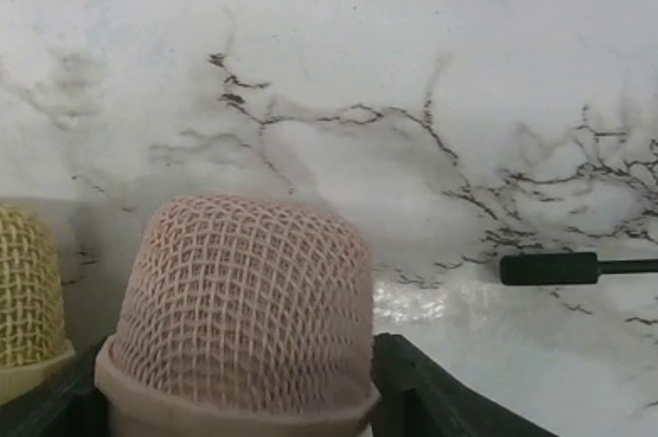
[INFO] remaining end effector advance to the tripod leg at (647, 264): 0.028 meters
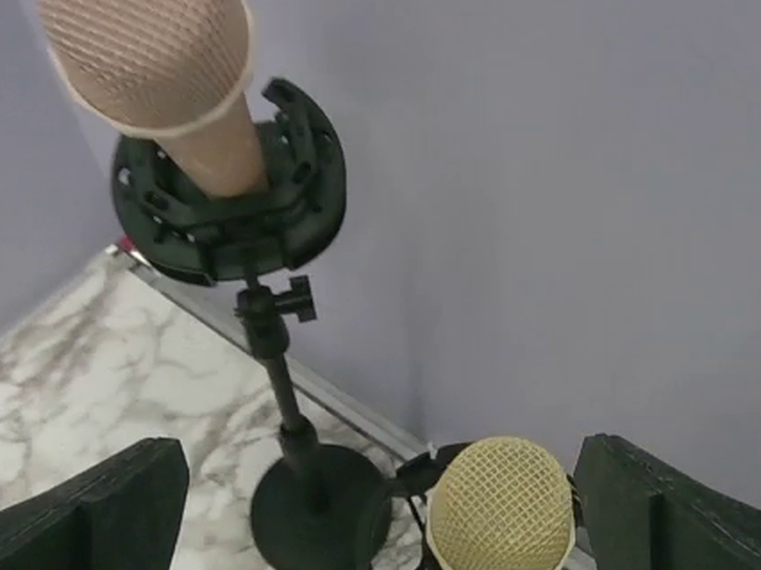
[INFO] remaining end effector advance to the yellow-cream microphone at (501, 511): 0.021 meters
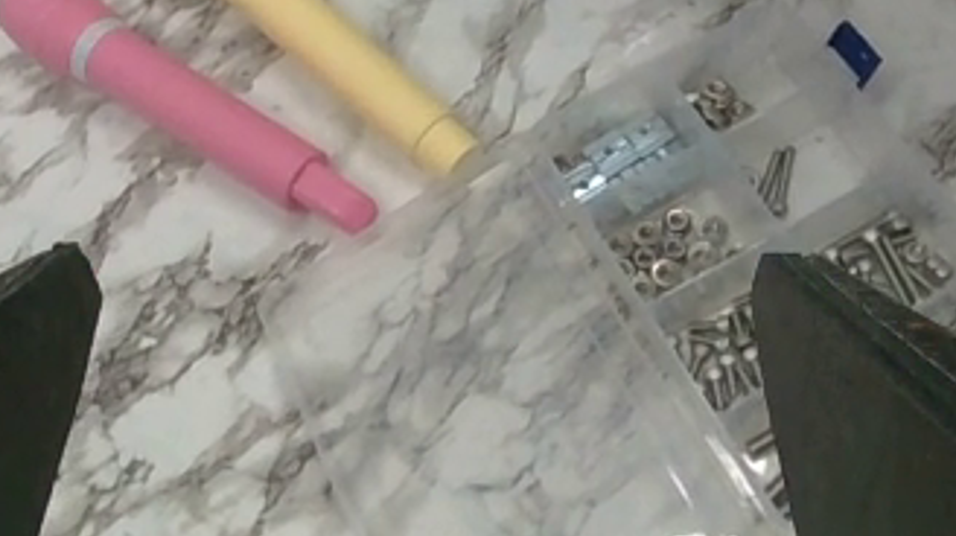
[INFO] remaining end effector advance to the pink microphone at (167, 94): 0.286 meters
